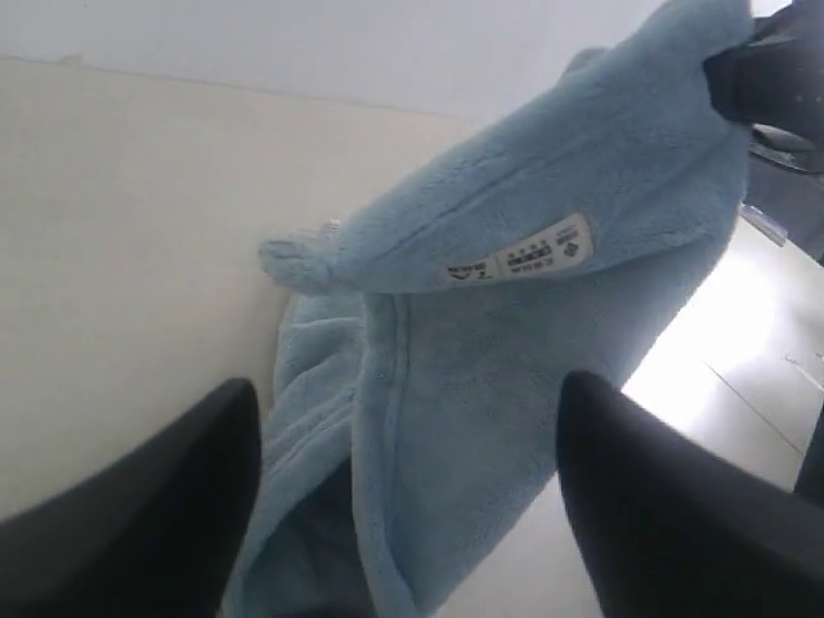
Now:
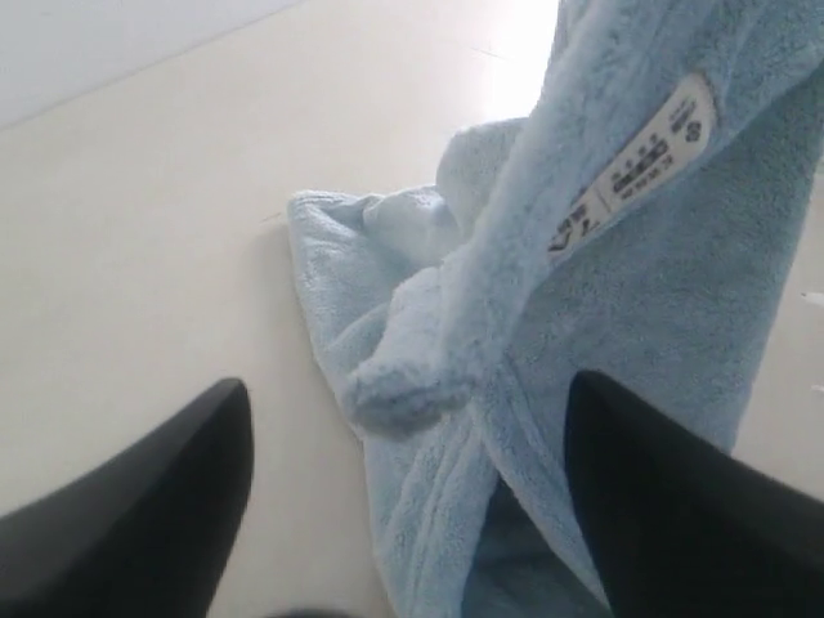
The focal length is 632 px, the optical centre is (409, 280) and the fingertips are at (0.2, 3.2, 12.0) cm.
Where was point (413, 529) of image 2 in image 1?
[279, 455]
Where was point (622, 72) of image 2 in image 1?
[496, 162]
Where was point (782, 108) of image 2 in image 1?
[640, 265]
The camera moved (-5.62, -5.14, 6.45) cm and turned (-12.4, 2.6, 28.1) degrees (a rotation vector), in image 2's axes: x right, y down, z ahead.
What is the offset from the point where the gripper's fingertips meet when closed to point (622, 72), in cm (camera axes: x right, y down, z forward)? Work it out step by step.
In image 1: (496, 162)
Lens distortion: small
Without the rotation = (496, 162) rotated by (12.4, -2.6, -28.1) degrees = (368, -5)
Shift in x = 368 - 622 = -254 px
Pixels from centre = 368 - 409 = -41 px
Depth = (focal length * move right - pixels from centre * move ahead) / shift = (632 * (-5.62) - (-41) * 6.45) / (-254) = (-3551.84 - (-264.45)) / (-254) = -3287.39 / (-254) = 12.9 cm
Right of the camera = (x - centre x) * depth / focal length = (622 - 409) * 12.9 / 632 = 4.3 cm
Down from the camera = (y - centre y) * depth / focal length = (72 - 280) * 12.9 / 632 = -4.2 cm
From the fingertips = (right, down, depth) - fingertips = (4.3, -4.2, 12.9) - (0.2, 3.2, 12.0) = (4.1, -7.4, 0.9) cm
Is that point where the fingertips would close? no
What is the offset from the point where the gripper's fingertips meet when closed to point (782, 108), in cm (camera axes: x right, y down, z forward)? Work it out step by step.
In image 1: (640, 265)
Lens distortion: small
Without the rotation = (640, 265) rotated by (12.4, -2.6, -28.1) degrees = (550, 27)
Shift in x = 550 - 782 = -232 px
Pixels from centre = 550 - 409 = 141 px
Depth = (focal length * move right - pixels from centre * move ahead) / shift = (632 * (-5.62) - 141 * 6.45) / (-232) = (-3551.84 - 909.45) / (-232) = -4461.29 / (-232) = 19.2 cm
Right of the camera: about 11.2 cm
Down from the camera: about -5.1 cm
From the fingertips = (right, down, depth) - fingertips = (11.2, -5.1, 19.2) - (0.2, 3.2, 12.0) = (11.0, -8.3, 7.2) cm
Is that point where the fingertips would close? no
